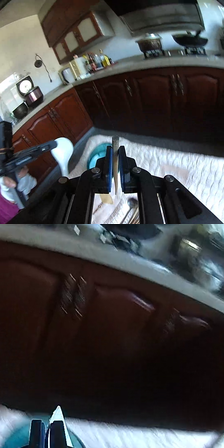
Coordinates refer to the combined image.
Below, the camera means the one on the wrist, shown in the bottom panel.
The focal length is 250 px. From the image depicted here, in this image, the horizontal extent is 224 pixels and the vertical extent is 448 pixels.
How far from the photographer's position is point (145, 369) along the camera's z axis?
1.111 meters

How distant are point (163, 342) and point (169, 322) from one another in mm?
94

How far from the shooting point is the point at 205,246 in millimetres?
1299

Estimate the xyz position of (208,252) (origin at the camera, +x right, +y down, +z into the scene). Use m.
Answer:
(0.569, -0.476, 1.327)

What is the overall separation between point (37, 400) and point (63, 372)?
0.188 metres

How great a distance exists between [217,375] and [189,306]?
38.8 cm

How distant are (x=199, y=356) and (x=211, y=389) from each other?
18.6 centimetres

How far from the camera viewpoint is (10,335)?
855 mm

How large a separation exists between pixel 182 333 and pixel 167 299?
0.183 meters

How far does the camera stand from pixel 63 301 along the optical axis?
0.855 meters

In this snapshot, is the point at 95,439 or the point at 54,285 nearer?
the point at 95,439

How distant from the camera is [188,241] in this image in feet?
4.558

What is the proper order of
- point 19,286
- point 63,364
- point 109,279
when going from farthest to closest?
point 63,364, point 109,279, point 19,286

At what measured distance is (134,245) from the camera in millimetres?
1118

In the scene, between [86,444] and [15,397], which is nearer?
[86,444]

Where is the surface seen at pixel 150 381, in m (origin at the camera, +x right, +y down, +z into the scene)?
(0.181, 0.201, 1.153)

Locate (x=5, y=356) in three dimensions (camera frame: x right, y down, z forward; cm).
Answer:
(-39.8, 7.5, 89.0)

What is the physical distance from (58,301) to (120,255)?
265 millimetres

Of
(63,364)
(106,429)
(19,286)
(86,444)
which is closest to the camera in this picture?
(86,444)

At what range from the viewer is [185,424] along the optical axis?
1.330m

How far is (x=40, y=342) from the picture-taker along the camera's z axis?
0.905 metres

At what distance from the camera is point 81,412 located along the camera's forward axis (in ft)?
3.754
